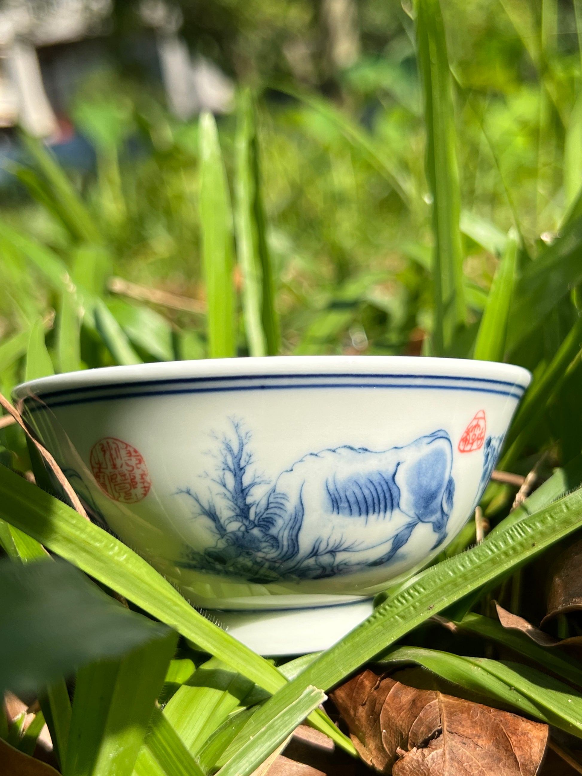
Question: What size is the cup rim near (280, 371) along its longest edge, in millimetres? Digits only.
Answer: 83

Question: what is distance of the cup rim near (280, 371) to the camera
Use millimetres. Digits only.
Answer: 149

